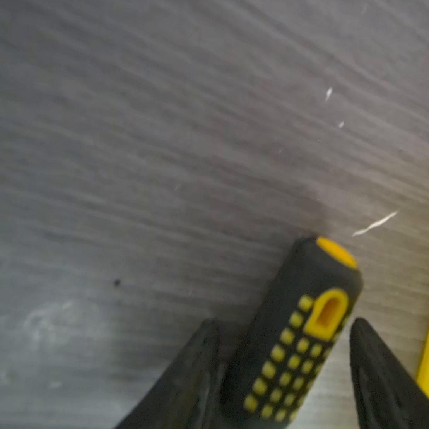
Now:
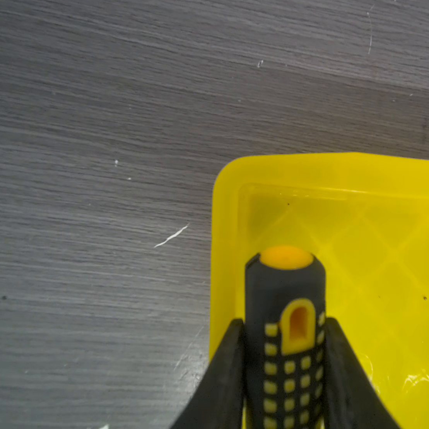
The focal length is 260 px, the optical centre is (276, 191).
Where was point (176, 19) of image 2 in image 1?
out of view
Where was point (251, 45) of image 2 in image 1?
out of view
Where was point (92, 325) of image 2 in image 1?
hidden
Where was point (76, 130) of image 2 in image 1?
[281, 18]
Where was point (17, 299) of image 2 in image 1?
[141, 286]
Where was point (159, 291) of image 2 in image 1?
hidden
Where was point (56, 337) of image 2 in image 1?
hidden
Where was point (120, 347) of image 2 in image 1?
hidden
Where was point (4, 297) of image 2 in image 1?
[119, 281]
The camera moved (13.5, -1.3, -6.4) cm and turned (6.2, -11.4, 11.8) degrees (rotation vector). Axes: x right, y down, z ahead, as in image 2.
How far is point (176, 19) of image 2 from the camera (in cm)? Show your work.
In image 1: out of view, so can't triangulate
Depth by eye ≈ 17.2 cm
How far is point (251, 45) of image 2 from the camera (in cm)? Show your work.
In image 1: out of view, so can't triangulate
Depth by eye ≈ 17.7 cm
